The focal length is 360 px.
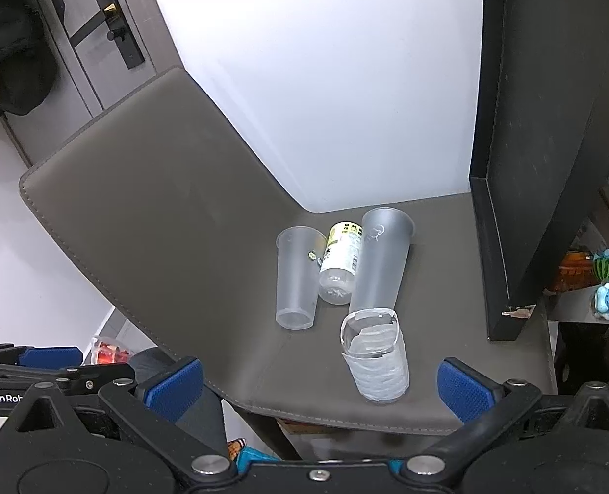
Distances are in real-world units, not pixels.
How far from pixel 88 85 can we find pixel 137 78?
0.157m

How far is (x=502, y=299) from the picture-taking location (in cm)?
43.5

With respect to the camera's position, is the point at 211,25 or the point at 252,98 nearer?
the point at 211,25

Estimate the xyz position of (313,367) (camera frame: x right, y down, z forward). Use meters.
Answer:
(0.011, 0.163, 0.475)

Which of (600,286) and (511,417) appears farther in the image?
(600,286)

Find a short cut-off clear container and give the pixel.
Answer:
(375, 360)

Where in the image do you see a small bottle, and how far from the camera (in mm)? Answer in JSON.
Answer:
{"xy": [339, 262], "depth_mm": 538}

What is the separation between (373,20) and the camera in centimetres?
47.5

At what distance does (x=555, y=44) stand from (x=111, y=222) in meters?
0.525

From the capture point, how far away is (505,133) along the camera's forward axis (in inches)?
18.56

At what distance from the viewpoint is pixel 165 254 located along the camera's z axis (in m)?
0.455

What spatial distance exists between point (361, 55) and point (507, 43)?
0.230 meters

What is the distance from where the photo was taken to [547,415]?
0.072 m

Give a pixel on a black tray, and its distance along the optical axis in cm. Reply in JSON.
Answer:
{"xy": [549, 144], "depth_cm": 30.7}

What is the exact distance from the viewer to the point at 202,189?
0.537 metres

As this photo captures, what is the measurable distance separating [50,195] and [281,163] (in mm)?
463

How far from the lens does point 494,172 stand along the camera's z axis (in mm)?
556

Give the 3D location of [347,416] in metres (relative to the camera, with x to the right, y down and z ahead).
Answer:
(0.051, 0.203, 0.403)

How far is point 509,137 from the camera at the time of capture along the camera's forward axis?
0.454 m

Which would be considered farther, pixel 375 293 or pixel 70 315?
pixel 70 315
